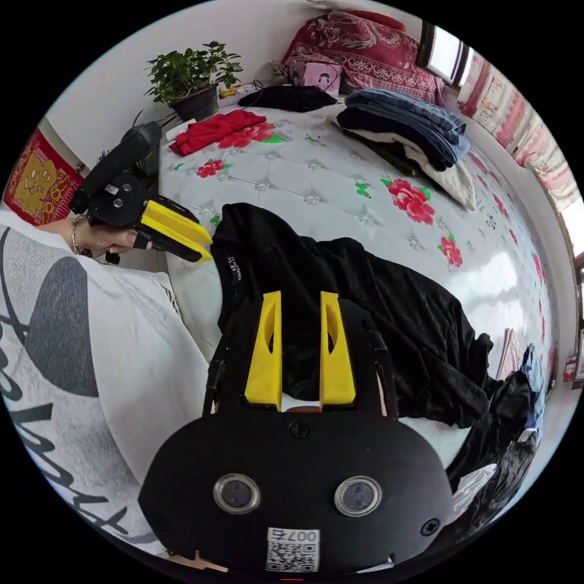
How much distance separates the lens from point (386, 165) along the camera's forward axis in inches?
14.31

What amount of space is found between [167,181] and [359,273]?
0.587 m

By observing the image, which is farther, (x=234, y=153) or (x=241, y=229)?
(x=234, y=153)

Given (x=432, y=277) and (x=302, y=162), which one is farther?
(x=302, y=162)

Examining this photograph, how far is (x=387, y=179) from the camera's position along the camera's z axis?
34.9cm

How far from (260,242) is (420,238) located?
1.144 feet

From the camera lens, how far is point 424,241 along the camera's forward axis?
30.6 centimetres

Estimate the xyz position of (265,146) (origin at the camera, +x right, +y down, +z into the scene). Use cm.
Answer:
(-7.9, -44.1, 37.9)

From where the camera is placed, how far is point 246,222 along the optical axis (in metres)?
0.303

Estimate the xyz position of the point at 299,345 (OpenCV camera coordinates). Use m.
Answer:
(0.011, 0.076, 0.264)

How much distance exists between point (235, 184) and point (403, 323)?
0.468m

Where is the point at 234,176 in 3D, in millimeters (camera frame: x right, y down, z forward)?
(-146, -305, 351)

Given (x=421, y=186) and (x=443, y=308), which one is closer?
(x=443, y=308)

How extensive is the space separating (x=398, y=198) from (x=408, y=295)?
25.2cm

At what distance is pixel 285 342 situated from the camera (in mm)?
264

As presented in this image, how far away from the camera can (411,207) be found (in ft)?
1.078

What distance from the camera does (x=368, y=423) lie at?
1.74 inches

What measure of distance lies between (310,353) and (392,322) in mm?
151

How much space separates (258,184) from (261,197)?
0.154 feet

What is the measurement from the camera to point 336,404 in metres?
0.057

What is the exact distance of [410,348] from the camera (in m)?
0.252
